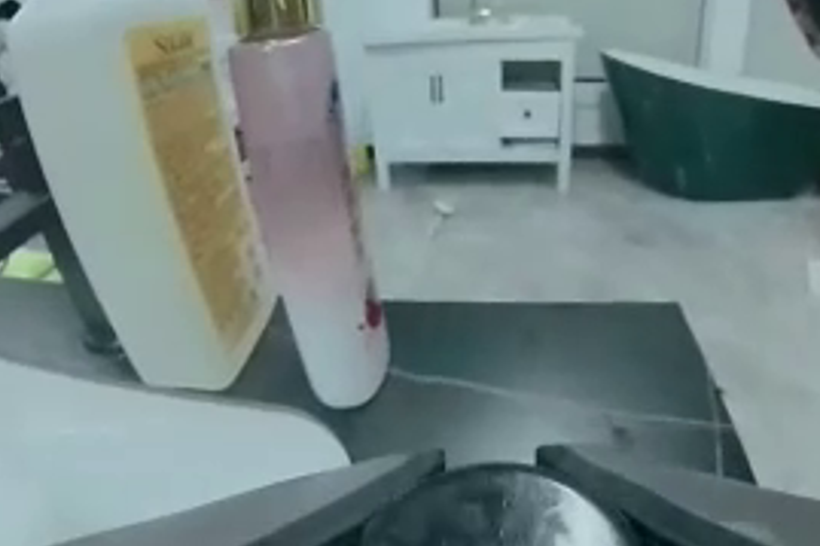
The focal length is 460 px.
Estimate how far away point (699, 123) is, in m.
1.88
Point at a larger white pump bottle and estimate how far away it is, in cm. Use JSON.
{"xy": [150, 166], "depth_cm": 18.3}
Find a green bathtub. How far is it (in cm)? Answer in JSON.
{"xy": [730, 120], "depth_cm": 181.6}
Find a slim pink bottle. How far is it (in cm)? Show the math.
Location: (306, 211)
Edge pixels: (241, 143), (346, 124)
Apparent size = √((346 − 241)² + (143 − 124)²) = 107 px
Real size ≈ 4.4 cm
Depth = focal length × real size ÷ apparent size = 460 × 4.4 ÷ 107 = 18.9 cm
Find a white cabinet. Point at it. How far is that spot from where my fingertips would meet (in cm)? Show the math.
Where the fingertips would meet: at (510, 438), depth ≈ 11.0 cm
White cabinet: at (477, 96), depth ≈ 222.1 cm
Forward = object depth − fingertip depth = 222.1 − 11.0 = 211.1 cm
Right of the fingertips ≈ -1.7 cm
Down from the fingertips ≈ -70.1 cm
Straight-line distance = √(forward² + right² + down²) = √(211.1² + (-1.7)² + (-70.1)²) = 222.4 cm
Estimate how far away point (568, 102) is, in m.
2.21
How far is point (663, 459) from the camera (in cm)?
20.0
